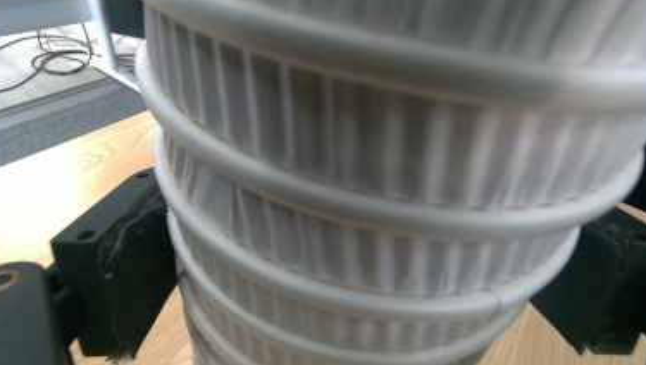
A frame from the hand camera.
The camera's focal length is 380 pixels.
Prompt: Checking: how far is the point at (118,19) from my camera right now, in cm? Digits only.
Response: 171

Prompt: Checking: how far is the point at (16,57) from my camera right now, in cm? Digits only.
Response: 181

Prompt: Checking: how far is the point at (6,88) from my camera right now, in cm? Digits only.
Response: 160

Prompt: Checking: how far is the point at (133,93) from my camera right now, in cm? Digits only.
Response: 170

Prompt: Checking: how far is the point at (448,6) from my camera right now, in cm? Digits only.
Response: 3

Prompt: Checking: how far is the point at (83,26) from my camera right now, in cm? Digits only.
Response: 205

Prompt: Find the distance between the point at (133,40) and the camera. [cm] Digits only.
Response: 207

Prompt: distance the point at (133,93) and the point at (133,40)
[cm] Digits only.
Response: 57

